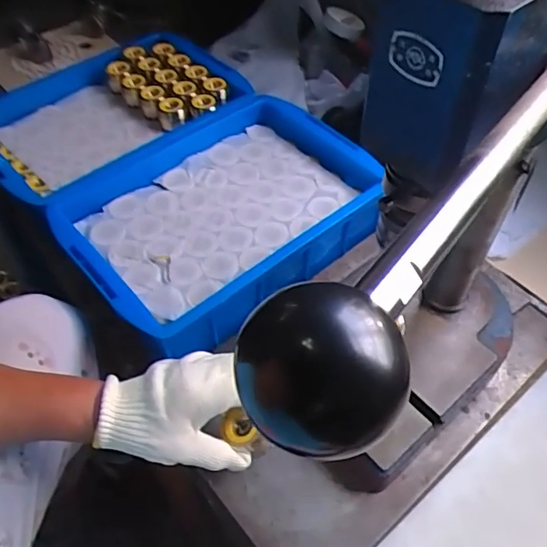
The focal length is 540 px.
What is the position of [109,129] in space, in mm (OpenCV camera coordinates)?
(-225, -198, 737)

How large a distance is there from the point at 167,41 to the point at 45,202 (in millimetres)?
365

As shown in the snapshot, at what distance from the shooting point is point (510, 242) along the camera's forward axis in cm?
67.8

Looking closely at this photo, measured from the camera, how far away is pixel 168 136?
69.3 cm

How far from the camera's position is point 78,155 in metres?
0.697

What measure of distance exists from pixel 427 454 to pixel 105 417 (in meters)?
0.303

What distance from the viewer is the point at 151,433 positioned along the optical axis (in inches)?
16.89

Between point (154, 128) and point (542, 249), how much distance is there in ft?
1.770

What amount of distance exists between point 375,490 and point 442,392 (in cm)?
11.1

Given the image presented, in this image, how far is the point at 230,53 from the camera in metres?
0.925

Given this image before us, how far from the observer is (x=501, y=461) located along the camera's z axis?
0.534 meters

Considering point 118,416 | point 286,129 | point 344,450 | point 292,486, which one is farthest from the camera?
point 286,129

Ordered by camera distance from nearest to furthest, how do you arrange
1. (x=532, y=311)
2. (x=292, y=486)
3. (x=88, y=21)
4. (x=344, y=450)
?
(x=344, y=450) < (x=292, y=486) < (x=532, y=311) < (x=88, y=21)

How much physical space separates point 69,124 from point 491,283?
0.591m

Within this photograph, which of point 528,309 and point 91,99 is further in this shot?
point 91,99

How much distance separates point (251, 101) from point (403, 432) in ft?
1.540

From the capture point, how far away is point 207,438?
45.1cm

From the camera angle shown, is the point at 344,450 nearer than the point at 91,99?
Yes

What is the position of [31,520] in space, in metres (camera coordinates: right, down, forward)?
(-0.233, 0.237, 0.516)

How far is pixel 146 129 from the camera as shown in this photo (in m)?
0.730

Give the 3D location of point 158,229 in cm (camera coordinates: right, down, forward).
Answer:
(-13.4, -5.1, 62.1)

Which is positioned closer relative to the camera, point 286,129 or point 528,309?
point 528,309

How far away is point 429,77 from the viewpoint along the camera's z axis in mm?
245
